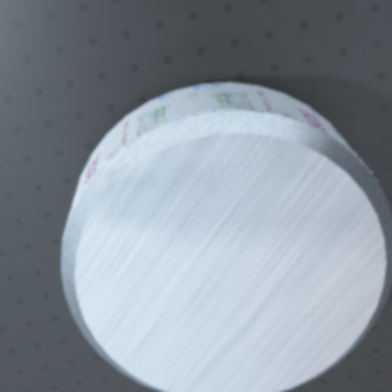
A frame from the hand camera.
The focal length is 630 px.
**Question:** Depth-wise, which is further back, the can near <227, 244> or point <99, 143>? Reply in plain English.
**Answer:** Point <99, 143> is more distant.

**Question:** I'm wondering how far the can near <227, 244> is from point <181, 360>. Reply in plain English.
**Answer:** Close to 3.6 cm.

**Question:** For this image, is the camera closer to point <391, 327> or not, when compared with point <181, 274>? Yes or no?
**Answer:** no

